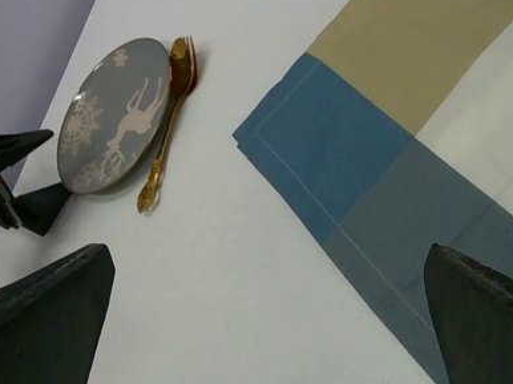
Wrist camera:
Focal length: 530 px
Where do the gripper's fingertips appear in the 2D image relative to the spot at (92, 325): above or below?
above
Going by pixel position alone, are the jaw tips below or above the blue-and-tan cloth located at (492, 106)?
below
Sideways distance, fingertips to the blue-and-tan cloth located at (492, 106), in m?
right: 0.157
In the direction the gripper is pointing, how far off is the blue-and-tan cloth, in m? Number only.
0.197
